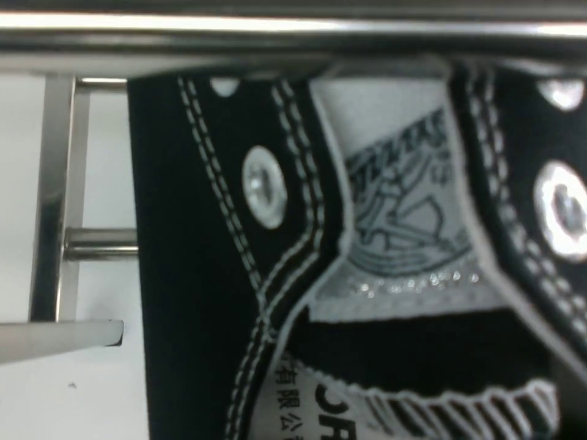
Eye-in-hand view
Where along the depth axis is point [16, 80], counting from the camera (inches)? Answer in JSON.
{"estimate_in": 11}
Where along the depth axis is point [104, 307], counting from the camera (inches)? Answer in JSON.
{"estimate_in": 10}
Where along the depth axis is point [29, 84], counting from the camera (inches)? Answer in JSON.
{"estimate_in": 11}
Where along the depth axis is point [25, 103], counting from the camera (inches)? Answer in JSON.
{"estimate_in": 11}
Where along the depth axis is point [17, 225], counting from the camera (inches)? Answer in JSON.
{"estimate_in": 10}
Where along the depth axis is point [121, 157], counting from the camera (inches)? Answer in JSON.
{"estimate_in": 11}
